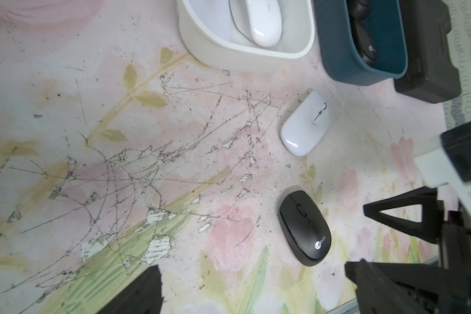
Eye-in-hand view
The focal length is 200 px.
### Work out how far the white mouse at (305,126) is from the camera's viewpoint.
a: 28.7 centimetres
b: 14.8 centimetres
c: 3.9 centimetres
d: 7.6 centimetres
a

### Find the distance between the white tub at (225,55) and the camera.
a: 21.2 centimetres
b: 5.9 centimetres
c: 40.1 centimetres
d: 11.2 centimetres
a

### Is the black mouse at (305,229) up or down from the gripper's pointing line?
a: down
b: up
a

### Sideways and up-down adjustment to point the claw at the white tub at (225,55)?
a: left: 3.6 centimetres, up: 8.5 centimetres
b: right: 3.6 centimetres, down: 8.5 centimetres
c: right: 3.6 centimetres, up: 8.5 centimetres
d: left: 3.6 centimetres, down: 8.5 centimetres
a

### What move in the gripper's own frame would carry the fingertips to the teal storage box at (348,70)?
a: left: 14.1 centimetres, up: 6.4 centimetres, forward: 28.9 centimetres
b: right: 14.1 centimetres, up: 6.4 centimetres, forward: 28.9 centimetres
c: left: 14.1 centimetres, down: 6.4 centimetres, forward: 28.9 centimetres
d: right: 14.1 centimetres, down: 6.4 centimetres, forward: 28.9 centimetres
b

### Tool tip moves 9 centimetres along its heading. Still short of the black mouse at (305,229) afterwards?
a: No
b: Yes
b

